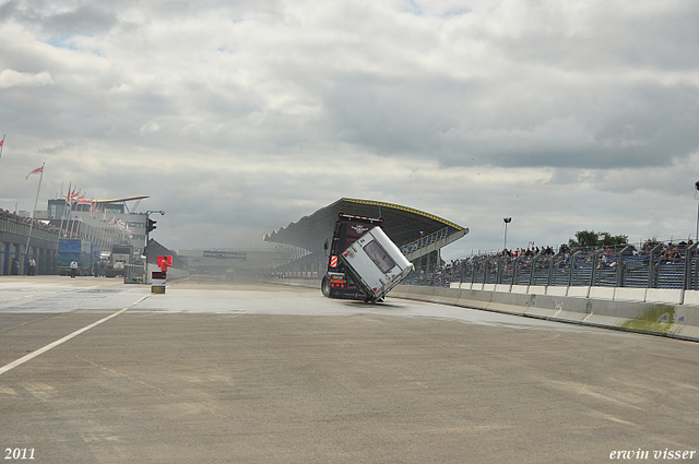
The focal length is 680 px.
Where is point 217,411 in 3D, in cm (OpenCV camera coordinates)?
(-117, 160, 605)

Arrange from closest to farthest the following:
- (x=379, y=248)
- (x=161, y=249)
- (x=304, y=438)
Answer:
(x=304, y=438)
(x=379, y=248)
(x=161, y=249)

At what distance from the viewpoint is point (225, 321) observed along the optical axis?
15.4m

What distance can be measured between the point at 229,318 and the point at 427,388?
9.78 m

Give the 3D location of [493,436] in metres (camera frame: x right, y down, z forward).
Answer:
(1.14, 1.62, 5.39)

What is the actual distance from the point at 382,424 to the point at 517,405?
1.60 meters

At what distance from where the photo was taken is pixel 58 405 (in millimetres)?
6070

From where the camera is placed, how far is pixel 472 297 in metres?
29.2

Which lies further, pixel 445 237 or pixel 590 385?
pixel 445 237

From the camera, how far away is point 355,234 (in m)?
31.7

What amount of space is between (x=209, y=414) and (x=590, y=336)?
34.6 feet

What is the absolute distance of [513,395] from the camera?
7102mm

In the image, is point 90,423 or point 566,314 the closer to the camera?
point 90,423

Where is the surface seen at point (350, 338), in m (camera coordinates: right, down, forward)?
(0.01, 1.95, 12.37)

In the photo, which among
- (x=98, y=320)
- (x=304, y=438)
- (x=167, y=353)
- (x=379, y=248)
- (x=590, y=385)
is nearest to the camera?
(x=304, y=438)

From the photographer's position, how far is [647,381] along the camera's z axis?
26.9ft

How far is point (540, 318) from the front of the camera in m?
22.2

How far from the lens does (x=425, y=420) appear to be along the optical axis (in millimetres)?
5891

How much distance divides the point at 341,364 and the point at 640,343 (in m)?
7.12

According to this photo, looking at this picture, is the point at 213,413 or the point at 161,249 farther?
the point at 161,249

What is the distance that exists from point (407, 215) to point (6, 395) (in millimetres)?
68783

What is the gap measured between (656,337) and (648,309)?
5.17 feet

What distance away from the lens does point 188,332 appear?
12.7 m
